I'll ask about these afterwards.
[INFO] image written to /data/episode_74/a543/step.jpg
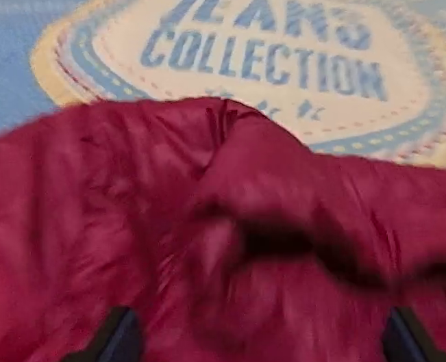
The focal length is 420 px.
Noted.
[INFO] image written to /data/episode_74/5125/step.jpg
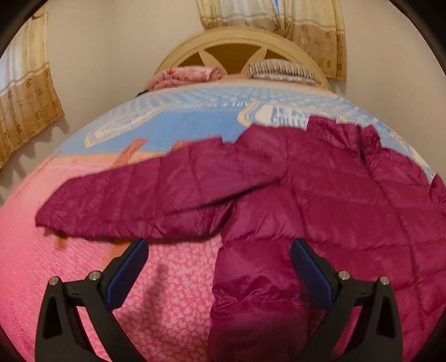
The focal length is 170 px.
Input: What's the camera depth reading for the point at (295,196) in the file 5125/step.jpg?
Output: 15.5 centimetres.
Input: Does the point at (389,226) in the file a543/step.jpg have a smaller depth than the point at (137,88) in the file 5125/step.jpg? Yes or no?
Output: Yes.
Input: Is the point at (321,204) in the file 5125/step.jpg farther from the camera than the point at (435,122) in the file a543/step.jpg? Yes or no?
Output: No.
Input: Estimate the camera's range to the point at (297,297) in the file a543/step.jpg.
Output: 11.7 centimetres.
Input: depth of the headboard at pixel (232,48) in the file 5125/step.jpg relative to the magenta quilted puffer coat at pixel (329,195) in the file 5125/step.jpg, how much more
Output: 106.8 centimetres.
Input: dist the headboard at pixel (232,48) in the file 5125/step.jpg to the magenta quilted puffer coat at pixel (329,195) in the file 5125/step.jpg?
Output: 173.1 centimetres.
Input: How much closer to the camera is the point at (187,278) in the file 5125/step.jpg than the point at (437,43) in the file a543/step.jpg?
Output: 23.0 centimetres.
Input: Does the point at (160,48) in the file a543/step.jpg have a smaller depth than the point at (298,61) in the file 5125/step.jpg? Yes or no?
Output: Yes.
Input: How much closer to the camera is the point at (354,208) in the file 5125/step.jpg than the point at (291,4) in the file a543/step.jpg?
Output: 22.6 centimetres.
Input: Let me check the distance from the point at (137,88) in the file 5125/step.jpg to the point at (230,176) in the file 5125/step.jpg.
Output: 213.2 centimetres.
